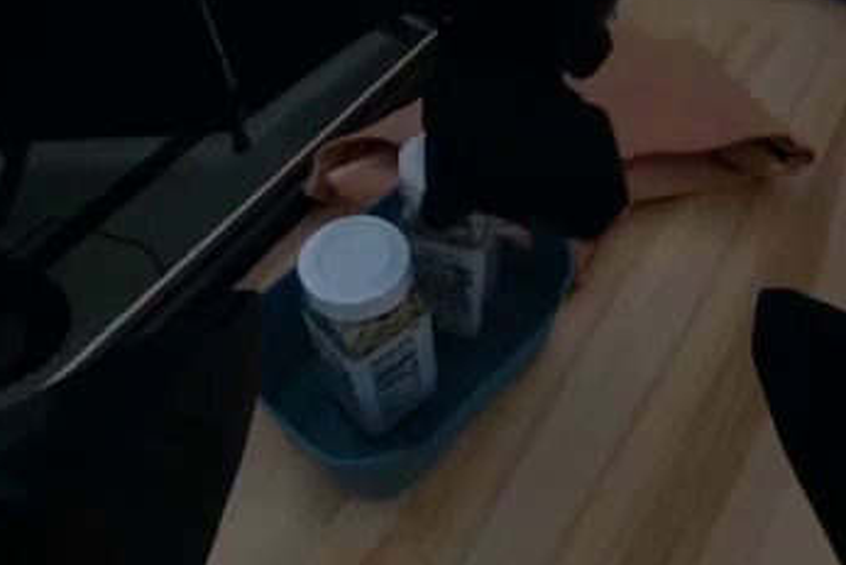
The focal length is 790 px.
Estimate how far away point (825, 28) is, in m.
0.58
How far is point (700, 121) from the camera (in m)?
0.46
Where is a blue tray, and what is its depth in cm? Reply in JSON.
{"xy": [375, 465], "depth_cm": 32.4}
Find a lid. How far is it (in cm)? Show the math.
Position in the image: (353, 260)
Edges: (302, 282), (409, 255)
Span in the image = √((409 - 302)² + (282 - 255)²) = 110 px
True span ≈ 4.3 cm
Depth = focal length · true span / span in the image = 790 · 4.3 / 110 = 30.9 cm
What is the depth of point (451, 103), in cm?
24.5
